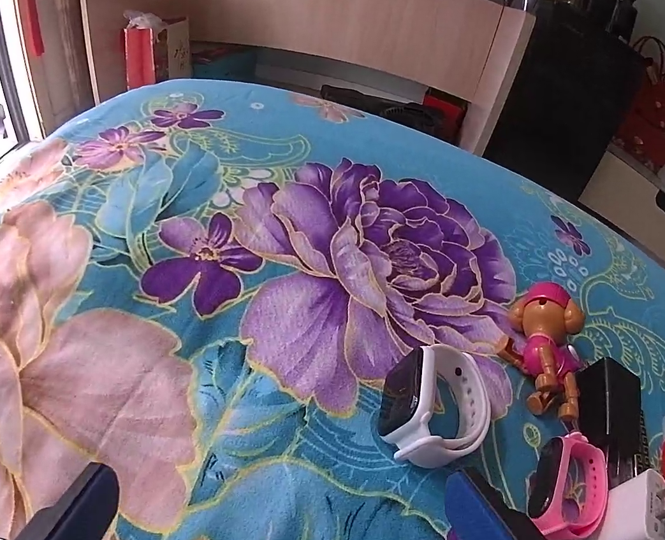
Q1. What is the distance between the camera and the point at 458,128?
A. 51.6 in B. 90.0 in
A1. A

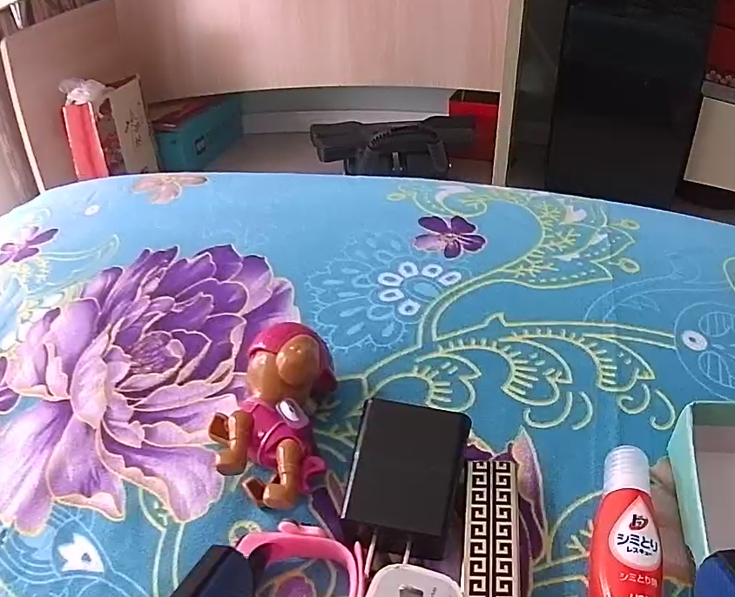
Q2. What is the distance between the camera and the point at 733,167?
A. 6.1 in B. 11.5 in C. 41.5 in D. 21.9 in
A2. C

